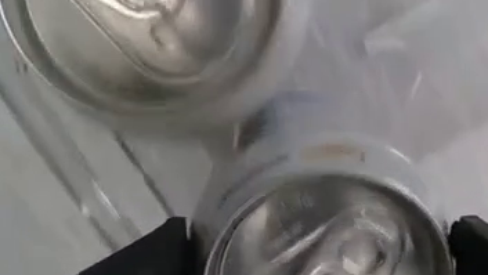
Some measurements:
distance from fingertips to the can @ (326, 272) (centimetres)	1.8
